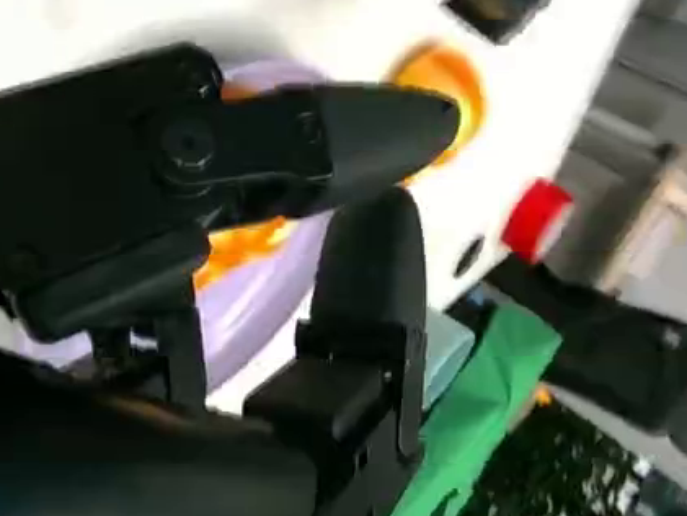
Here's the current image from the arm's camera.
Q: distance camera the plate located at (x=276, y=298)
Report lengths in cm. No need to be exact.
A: The depth is 38 cm.
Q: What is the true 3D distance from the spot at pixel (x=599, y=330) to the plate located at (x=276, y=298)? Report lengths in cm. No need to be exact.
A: 117 cm
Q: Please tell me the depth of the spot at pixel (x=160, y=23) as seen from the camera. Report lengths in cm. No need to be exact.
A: 24 cm from the camera.
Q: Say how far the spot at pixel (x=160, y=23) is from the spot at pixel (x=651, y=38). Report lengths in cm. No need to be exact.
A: It comes to 240 cm.
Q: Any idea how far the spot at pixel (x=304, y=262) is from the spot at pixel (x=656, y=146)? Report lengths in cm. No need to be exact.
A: Just about 180 cm.
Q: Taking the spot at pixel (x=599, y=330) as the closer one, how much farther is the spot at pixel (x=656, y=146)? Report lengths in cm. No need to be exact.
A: Looks like 52 cm.
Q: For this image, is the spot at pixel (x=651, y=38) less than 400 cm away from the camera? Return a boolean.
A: True
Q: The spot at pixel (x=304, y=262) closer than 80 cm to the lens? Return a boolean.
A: True
